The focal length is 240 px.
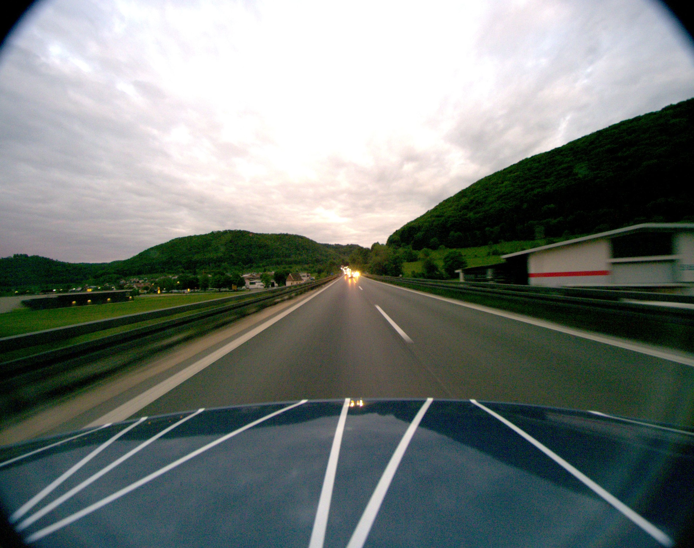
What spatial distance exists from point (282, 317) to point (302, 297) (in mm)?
8970

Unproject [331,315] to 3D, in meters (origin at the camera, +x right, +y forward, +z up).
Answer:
(-0.67, 10.02, -1.58)

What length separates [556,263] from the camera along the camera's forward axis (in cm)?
3282

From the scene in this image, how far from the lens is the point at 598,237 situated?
29.6 m

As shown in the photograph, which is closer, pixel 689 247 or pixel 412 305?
pixel 412 305

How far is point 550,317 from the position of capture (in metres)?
7.35

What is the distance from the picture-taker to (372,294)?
19.1 meters

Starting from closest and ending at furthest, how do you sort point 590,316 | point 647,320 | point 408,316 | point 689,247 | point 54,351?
point 54,351 < point 647,320 < point 590,316 < point 408,316 < point 689,247

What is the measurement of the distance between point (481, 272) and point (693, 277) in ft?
91.7

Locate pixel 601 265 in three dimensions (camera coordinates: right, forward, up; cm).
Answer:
(3133, 3013, 138)

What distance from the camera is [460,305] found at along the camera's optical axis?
11.5 m

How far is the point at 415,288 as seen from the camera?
22.1 meters

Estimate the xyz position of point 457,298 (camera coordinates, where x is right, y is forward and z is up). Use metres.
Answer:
(6.02, 13.44, -1.18)

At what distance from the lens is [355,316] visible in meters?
9.73

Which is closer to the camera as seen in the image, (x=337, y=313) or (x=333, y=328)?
(x=333, y=328)

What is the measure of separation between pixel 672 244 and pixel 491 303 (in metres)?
33.9

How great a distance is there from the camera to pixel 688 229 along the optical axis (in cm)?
2588

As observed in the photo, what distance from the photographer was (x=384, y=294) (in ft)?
61.3

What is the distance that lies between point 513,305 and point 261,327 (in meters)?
9.20

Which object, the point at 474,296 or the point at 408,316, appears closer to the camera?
the point at 408,316

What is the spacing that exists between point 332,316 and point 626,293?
21.9 metres

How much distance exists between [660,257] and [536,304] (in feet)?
115

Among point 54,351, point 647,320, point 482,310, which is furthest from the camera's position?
point 482,310
